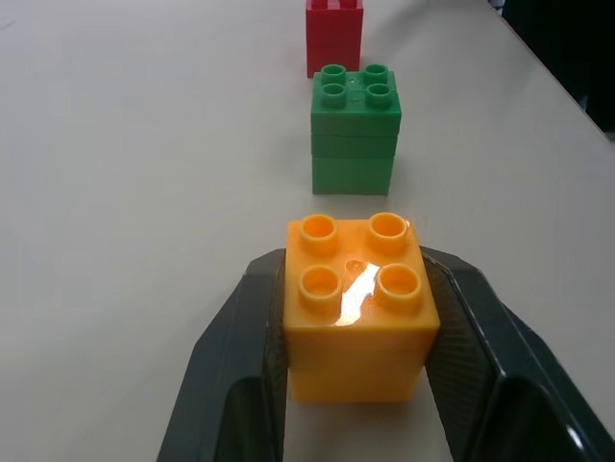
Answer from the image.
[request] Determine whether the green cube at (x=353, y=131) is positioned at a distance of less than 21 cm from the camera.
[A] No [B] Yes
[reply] B
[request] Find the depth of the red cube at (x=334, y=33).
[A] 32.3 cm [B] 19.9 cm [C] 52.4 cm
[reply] B
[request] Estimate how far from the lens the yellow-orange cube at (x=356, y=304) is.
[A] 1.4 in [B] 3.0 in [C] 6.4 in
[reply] B
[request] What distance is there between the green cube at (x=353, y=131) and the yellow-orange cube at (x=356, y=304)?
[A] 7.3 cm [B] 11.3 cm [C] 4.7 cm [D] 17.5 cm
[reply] A
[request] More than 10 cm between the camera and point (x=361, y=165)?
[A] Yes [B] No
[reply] A
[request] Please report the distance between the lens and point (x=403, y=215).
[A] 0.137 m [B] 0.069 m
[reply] A
